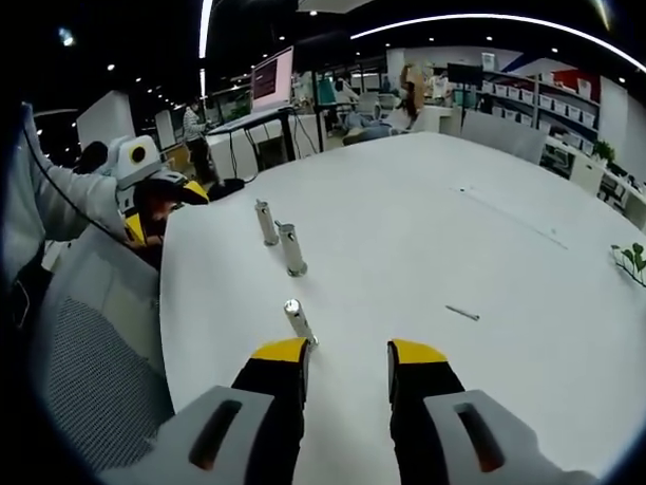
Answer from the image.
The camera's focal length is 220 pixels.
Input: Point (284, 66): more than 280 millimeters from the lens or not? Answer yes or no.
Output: Yes.
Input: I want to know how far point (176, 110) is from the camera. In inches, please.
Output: 152.2 inches.
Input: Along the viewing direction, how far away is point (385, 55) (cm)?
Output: 408.5 centimeters.
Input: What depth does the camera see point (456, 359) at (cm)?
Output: 15.2 centimeters.
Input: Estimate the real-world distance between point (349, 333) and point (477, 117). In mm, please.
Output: 1126 millimeters.
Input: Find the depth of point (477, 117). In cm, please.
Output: 75.1 centimeters.
